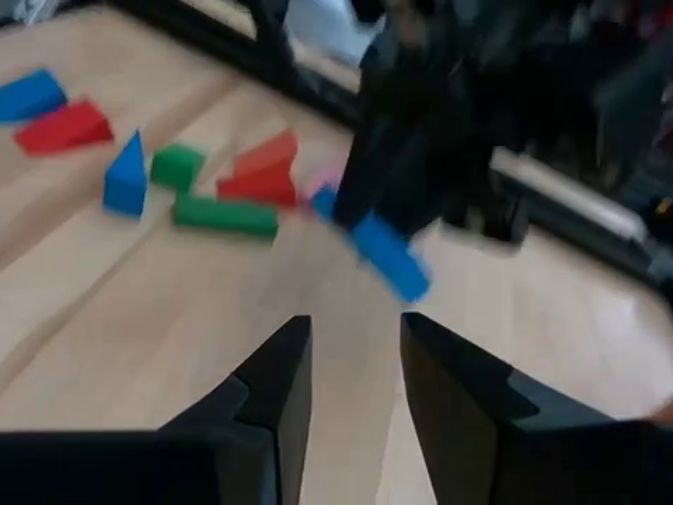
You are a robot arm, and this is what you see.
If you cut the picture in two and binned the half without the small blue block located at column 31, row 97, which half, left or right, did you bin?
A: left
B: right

B

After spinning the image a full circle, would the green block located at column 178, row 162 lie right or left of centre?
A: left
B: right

A

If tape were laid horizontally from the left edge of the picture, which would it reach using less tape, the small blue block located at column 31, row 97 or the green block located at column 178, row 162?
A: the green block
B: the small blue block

B

